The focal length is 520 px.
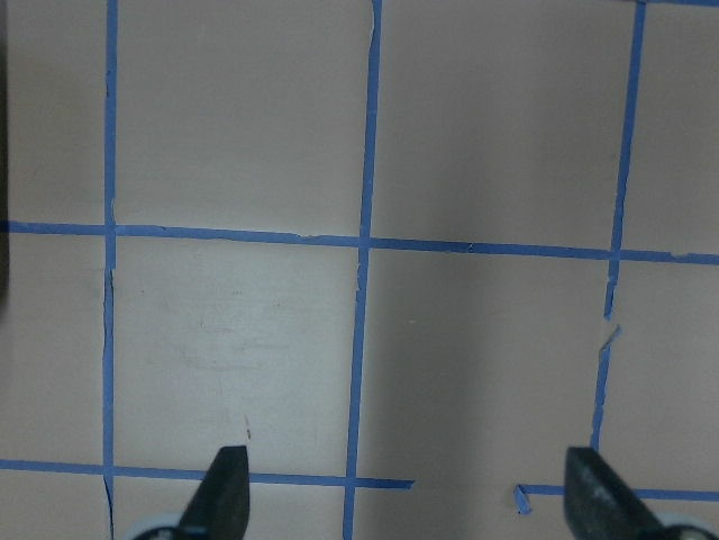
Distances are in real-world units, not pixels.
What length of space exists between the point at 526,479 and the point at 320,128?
396 millimetres

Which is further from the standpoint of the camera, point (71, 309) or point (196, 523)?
point (71, 309)

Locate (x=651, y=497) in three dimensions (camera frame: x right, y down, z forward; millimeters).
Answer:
(291, 227, 523)

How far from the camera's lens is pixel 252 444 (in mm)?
512

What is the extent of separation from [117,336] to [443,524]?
1.215 ft

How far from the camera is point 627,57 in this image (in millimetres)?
477

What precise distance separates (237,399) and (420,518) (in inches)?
8.58

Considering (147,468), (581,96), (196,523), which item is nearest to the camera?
(196,523)

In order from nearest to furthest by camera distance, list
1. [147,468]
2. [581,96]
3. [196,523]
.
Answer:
[196,523], [581,96], [147,468]

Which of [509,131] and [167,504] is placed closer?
[509,131]

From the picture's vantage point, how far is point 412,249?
19.45 inches

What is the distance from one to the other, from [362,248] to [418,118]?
13.0cm

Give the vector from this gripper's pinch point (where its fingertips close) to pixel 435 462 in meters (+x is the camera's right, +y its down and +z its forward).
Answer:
(0.060, 0.131, 0.356)

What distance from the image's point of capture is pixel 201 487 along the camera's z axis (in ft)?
0.40

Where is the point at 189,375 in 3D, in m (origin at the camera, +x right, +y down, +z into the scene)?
(-0.168, 0.100, 0.505)

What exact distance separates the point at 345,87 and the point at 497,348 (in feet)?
0.93

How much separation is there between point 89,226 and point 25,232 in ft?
0.20

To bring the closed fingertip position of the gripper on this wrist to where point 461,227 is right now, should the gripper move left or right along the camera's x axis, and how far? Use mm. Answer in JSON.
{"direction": "right", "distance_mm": 81}

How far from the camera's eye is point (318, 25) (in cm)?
47.2

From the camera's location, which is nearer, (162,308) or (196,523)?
(196,523)

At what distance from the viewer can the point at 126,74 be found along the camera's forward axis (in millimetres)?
475

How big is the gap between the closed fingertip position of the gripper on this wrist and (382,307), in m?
0.34

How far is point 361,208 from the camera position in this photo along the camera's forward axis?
489 mm

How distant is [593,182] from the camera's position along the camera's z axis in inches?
19.25

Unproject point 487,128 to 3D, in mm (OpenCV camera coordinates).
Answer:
(115, -133, 483)

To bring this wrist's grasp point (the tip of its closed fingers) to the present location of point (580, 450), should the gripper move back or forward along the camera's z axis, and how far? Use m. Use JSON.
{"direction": "back", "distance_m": 0.021}

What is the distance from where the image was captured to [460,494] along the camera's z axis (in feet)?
1.71
